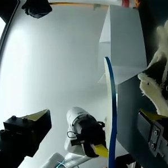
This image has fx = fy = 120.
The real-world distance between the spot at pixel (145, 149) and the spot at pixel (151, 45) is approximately 37 centimetres.
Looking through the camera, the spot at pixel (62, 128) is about 156 centimetres away.
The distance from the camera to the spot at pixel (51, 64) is 164 centimetres.
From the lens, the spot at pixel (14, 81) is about 163 centimetres away.
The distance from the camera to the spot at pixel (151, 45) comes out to 35 centimetres.
